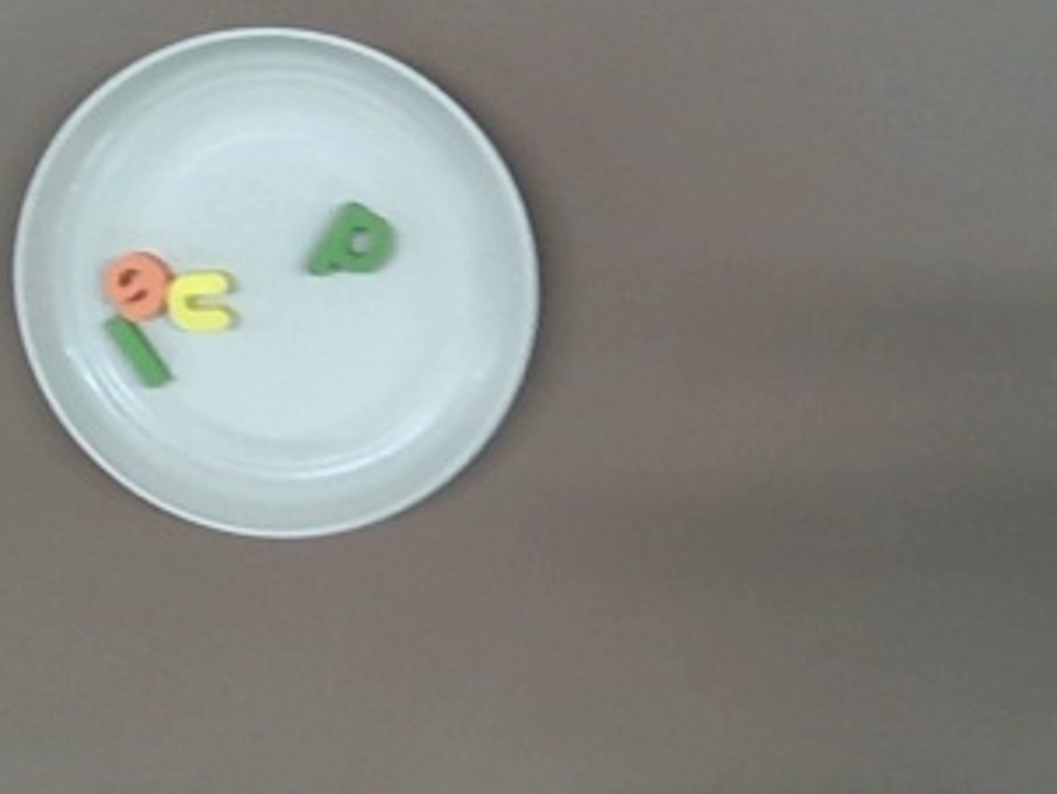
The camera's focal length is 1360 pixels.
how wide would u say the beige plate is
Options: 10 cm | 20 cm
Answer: 20 cm
